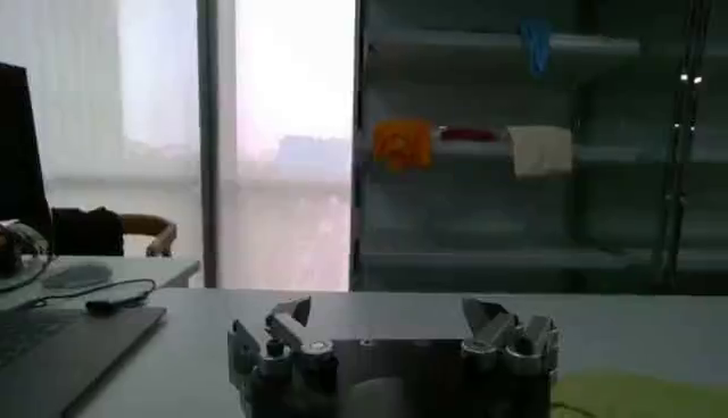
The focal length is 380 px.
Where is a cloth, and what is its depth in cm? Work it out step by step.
Location: (542, 142)
Endpoints: (513, 151), (571, 148)
Span in pixels = sqrt((571 - 513)^2 + (151 - 148)^2) = 58 px
True span: about 19.2 cm
Depth = focal length * true span / span in pixels = 380 * 19.2 / 58 = 125.8 cm
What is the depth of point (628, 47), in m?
1.225
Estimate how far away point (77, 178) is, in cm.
177.9
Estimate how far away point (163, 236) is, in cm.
138.4
